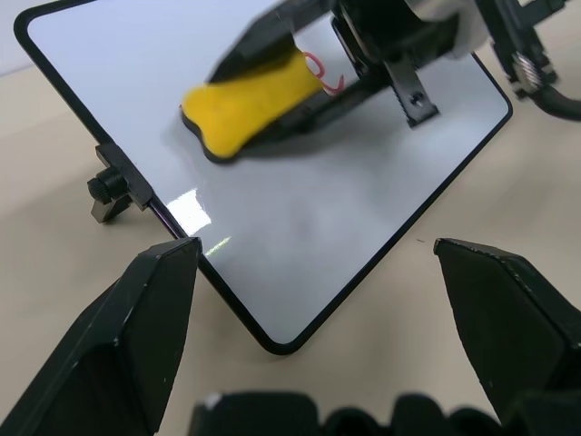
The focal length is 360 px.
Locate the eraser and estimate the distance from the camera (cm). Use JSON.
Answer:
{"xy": [250, 101], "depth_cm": 16.7}

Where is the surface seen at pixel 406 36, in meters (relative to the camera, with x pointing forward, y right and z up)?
(0.145, 0.047, 0.075)

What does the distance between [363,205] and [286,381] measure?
10.0 centimetres

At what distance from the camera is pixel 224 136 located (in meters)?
0.163

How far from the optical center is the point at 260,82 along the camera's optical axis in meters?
0.169

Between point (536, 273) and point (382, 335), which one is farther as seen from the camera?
point (382, 335)

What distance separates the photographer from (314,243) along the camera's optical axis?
18.4 centimetres

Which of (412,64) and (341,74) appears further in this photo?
(341,74)

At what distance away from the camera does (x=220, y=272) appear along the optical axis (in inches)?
6.25

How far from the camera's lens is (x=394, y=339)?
6.99 inches

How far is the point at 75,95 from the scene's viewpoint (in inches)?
6.13

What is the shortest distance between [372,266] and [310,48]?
0.135m

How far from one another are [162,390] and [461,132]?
0.254 metres

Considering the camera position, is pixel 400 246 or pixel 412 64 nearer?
pixel 412 64

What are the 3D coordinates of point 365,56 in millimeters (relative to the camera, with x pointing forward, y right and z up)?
(157, 33, 72)

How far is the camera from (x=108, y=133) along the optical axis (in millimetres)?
157

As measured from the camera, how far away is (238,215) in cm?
17.2

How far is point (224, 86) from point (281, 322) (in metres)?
0.111
